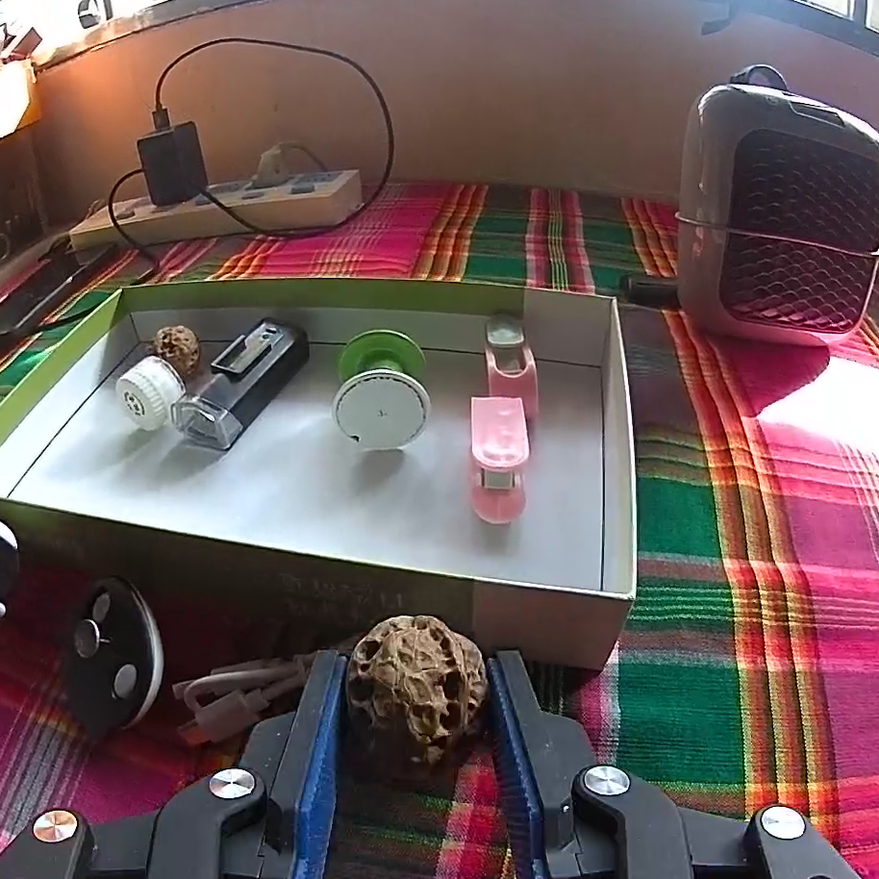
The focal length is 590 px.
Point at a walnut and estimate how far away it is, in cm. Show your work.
Pixel: (416, 685)
Opposite edges: (359, 641), (479, 727)
Size in pixels = sqrt((479 - 359)^2 + (727 - 641)^2) = 148 px
True size: about 2.8 cm
Depth = focal length * true size / size in pixels = 590 * 2.8 / 148 = 11.2 cm
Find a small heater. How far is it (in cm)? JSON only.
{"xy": [786, 182], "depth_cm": 19.4}
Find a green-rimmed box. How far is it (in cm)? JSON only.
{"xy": [315, 529], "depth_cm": 19.3}
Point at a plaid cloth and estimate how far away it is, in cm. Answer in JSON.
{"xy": [855, 638], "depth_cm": 14.9}
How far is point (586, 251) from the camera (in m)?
0.346
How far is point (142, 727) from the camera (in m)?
0.148
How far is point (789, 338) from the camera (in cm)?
25.3
